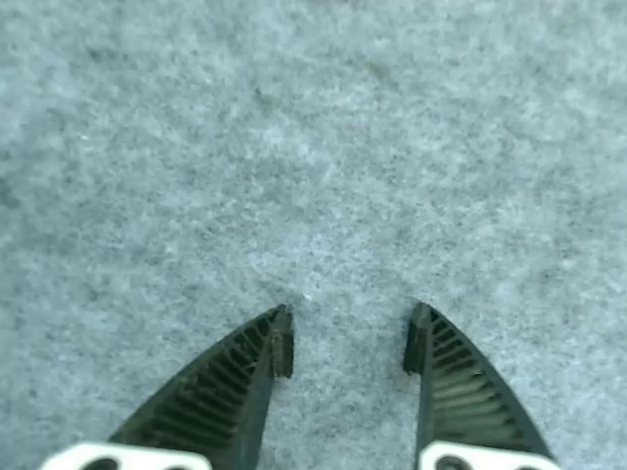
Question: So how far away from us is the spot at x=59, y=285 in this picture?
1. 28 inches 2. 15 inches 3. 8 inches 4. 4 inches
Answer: 4

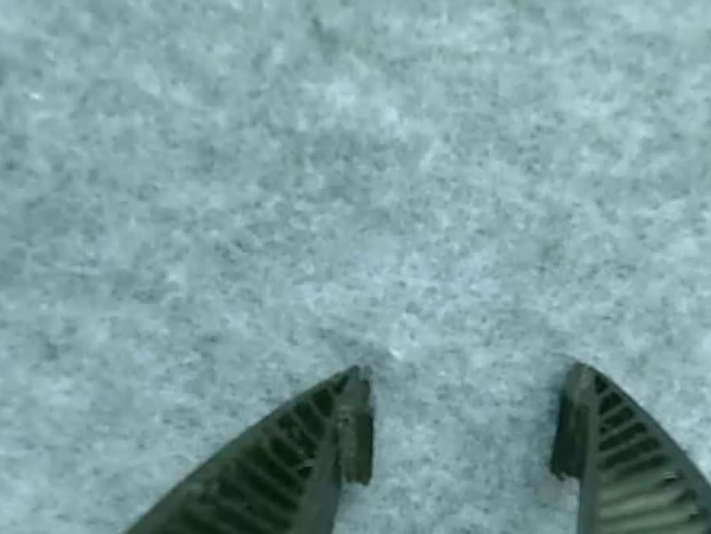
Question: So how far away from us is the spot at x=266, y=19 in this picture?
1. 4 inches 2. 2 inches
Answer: 1

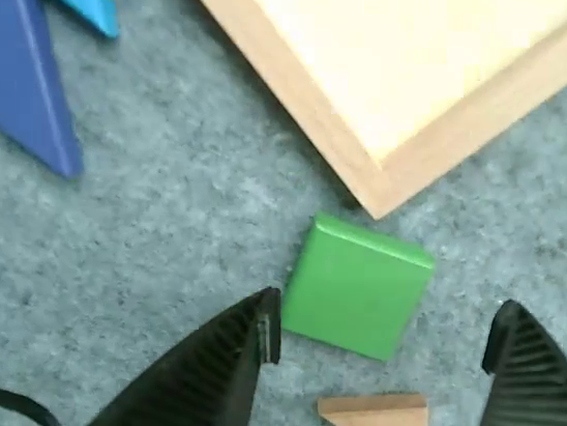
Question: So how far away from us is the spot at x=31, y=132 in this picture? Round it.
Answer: 5 inches

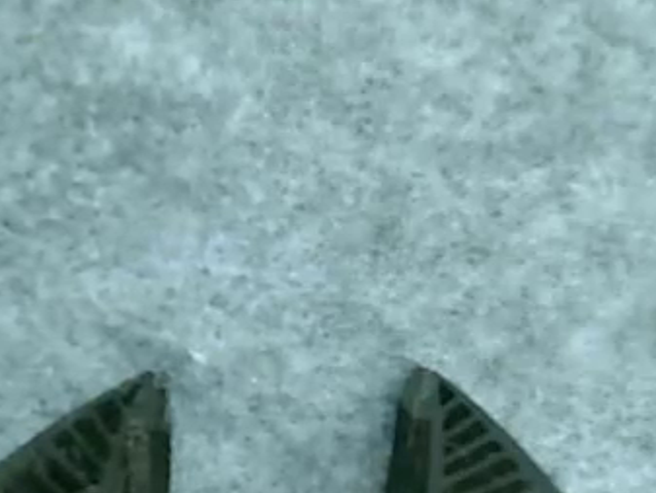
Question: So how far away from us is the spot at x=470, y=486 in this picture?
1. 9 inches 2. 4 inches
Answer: 2

